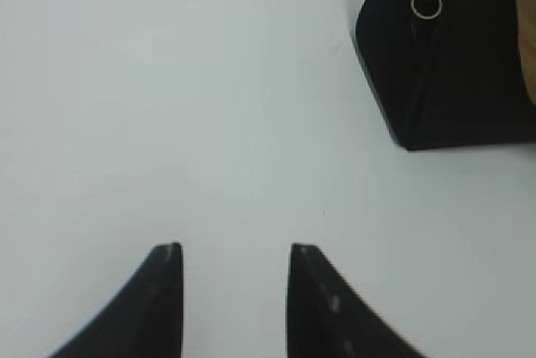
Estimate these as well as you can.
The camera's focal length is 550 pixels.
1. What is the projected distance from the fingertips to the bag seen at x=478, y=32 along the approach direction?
27.9 centimeters from the fingertips.
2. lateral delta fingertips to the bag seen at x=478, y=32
For the bag seen at x=478, y=32: 16.7 centimeters right.
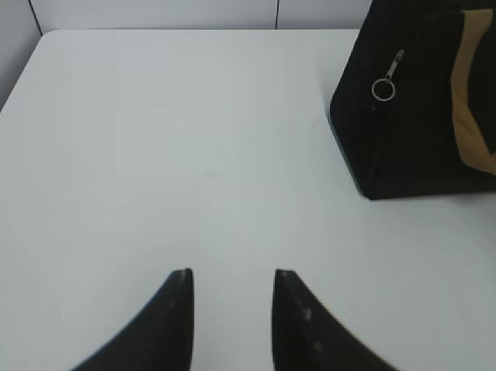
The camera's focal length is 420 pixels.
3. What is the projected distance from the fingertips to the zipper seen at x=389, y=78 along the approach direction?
29.6 centimeters from the fingertips.
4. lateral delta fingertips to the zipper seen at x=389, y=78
For the zipper seen at x=389, y=78: 14.6 centimeters right.
